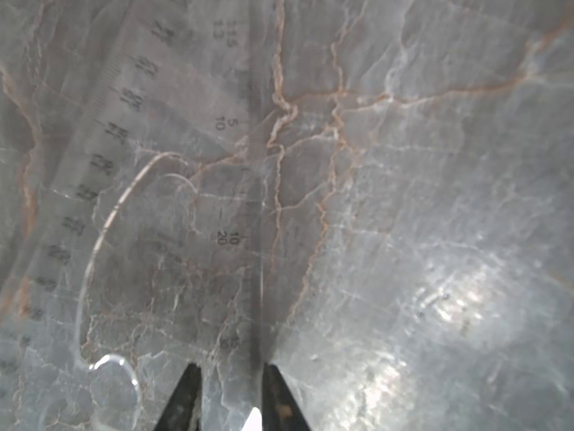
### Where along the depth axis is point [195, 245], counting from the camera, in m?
0.098 meters.

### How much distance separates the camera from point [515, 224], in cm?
10.1 centimeters.

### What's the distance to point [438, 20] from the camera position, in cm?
9.2 centimeters.

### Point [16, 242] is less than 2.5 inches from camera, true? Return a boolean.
False

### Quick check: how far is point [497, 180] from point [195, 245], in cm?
10.1 centimeters.

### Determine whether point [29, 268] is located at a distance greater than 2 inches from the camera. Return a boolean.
True

